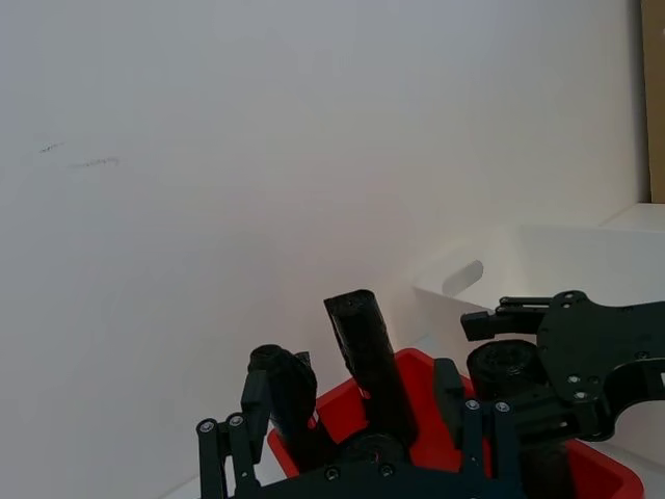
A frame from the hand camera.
Q: Give the depth of the white box @ 561,261 relative to the camera. Roughly is fine.
A: Looking through the camera, the white box @ 561,261 is about 52 centimeters away.
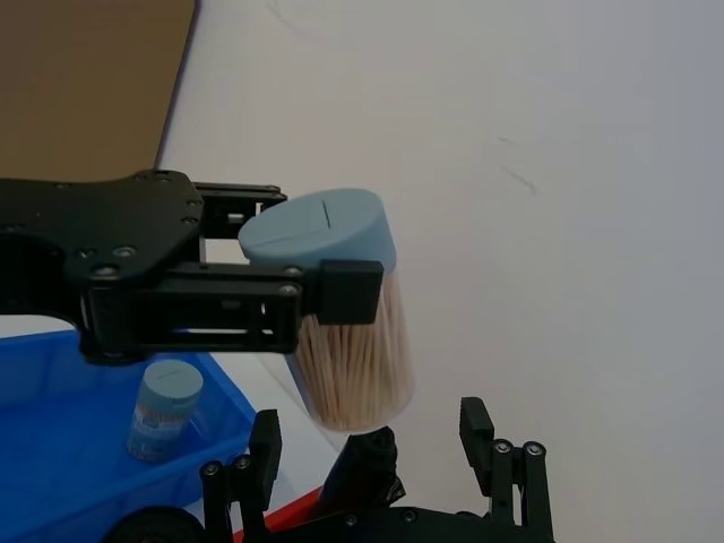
Q: Give the depth of the brown panel @ 92,85 relative to the camera. Roughly is fine.
A: Looking through the camera, the brown panel @ 92,85 is about 64 centimeters away.
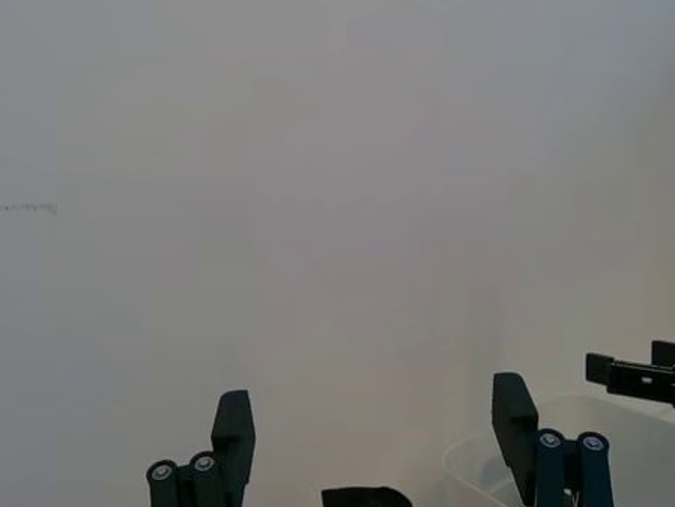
Q: Give the depth of the spot at 463,345 relative to the camera. Roughly is fine.
A: Looking through the camera, the spot at 463,345 is about 55 centimeters away.
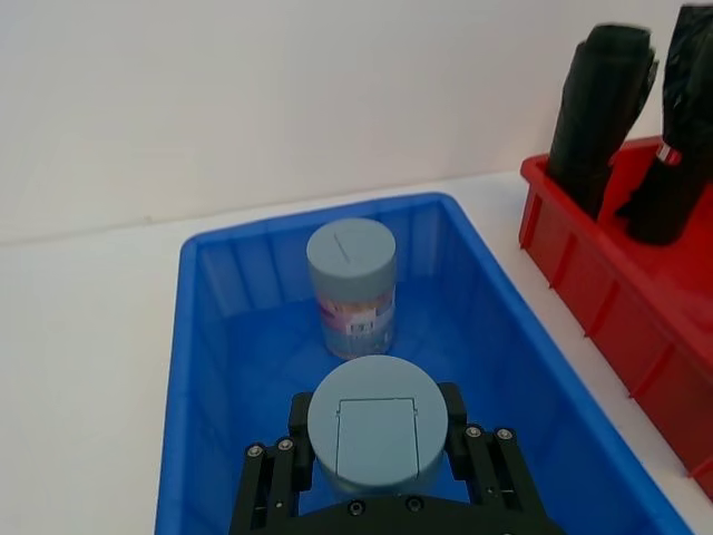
Q: Give the depth of the held jar @ 377,436 relative to the camera. Roughly is fine.
A: Looking through the camera, the held jar @ 377,436 is about 17 centimeters away.
